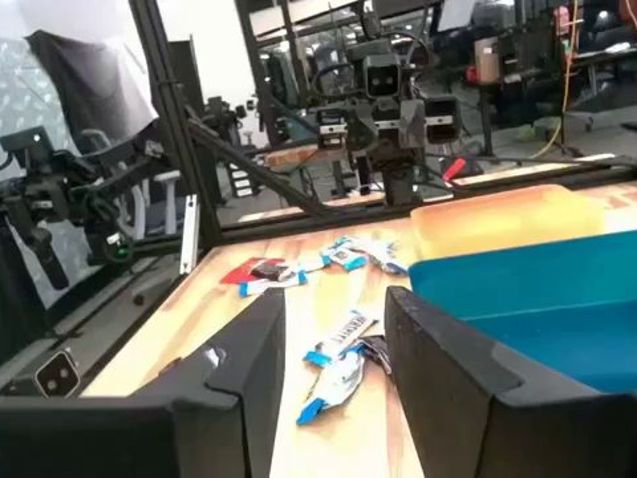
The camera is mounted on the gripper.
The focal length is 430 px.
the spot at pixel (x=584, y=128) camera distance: 3.268 m
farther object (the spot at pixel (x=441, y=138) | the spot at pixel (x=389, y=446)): The spot at pixel (x=441, y=138)
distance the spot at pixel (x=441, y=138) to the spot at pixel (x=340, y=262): 0.216 m
